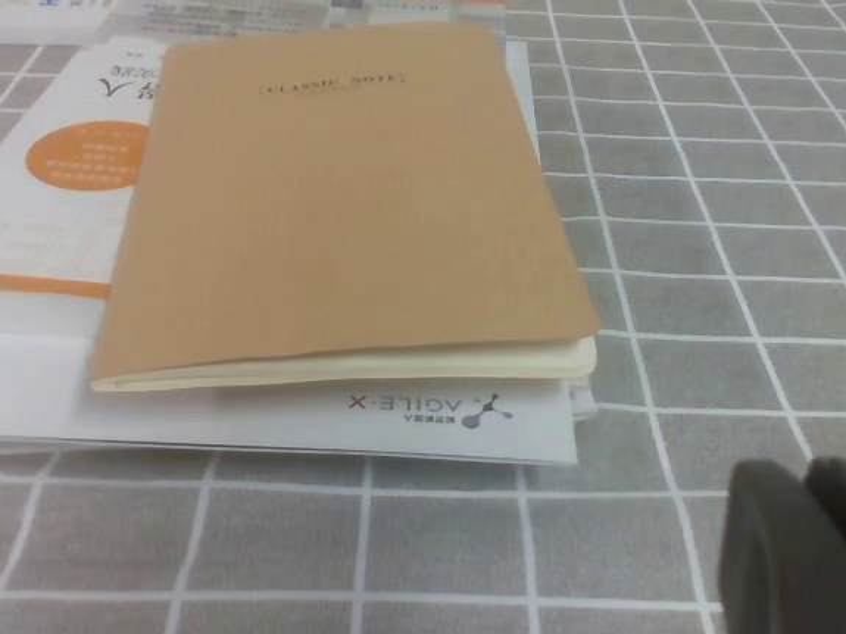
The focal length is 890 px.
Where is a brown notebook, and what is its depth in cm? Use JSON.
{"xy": [342, 197], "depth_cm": 29.7}
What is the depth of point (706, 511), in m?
0.271
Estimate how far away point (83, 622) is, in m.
0.231
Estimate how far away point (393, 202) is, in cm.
29.5
